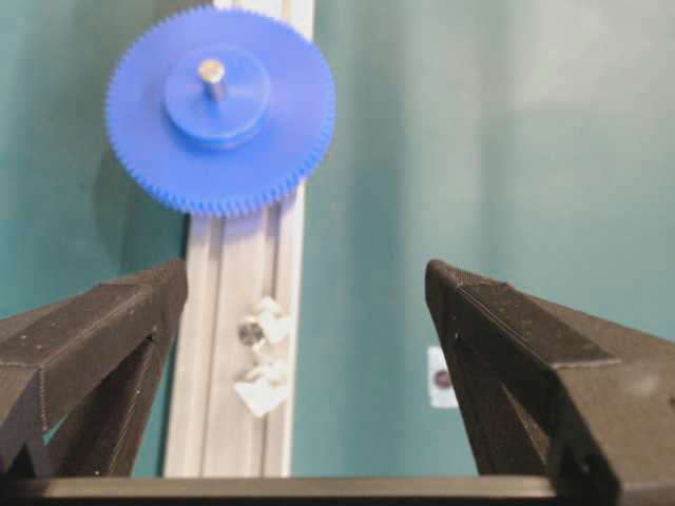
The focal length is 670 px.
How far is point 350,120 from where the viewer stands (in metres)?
0.41

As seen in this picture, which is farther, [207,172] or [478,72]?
[478,72]

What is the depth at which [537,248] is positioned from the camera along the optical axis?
0.39m

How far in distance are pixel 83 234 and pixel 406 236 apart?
7.40 inches

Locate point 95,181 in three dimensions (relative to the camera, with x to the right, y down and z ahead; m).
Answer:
(-0.138, -0.040, 0.402)

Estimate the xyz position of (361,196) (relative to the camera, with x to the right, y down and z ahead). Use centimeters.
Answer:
(2.1, -3.1, 39.8)

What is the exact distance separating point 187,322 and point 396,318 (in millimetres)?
114

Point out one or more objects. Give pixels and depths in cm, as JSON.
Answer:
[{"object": "gear", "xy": [222, 105], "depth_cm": 33.6}]

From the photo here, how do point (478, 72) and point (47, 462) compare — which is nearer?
point (47, 462)

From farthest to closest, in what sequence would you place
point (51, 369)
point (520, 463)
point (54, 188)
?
point (54, 188) > point (520, 463) > point (51, 369)

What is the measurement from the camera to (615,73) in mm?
427

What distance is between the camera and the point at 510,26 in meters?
0.44

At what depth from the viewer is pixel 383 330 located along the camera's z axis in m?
0.37

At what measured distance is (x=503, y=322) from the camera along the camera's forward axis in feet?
0.38

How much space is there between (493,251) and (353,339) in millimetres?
96

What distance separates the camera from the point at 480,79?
0.42 meters

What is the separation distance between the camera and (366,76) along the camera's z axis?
1.394 feet

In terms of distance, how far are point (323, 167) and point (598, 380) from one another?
1.056 feet
